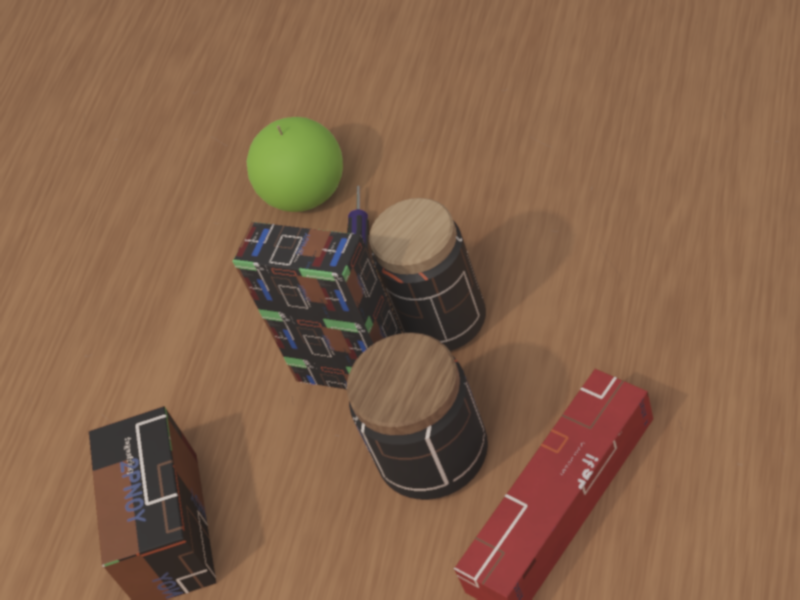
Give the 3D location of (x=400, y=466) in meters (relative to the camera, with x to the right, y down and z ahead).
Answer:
(0.000, 0.121, 1.103)

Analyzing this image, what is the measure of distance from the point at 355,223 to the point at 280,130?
102 millimetres

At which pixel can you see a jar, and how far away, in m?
(417, 416), 1.063 m

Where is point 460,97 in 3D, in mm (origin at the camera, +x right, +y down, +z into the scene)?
(55, -185, 1394)

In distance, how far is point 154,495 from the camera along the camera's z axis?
1.117 m

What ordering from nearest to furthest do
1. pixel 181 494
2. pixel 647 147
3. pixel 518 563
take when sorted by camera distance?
pixel 518 563
pixel 181 494
pixel 647 147

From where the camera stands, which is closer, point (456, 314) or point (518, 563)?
point (518, 563)

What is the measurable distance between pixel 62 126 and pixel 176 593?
55.9 centimetres

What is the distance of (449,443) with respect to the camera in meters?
1.091

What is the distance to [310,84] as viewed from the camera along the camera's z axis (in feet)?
4.769

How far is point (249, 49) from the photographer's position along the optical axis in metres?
1.506

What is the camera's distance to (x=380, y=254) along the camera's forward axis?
1143mm

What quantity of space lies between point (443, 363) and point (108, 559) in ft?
0.915

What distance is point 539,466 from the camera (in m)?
1.091

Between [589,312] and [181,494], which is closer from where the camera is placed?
[181,494]

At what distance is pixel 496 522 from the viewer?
3.519 feet

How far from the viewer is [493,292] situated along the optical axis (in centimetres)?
124.8

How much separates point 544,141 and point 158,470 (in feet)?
1.491
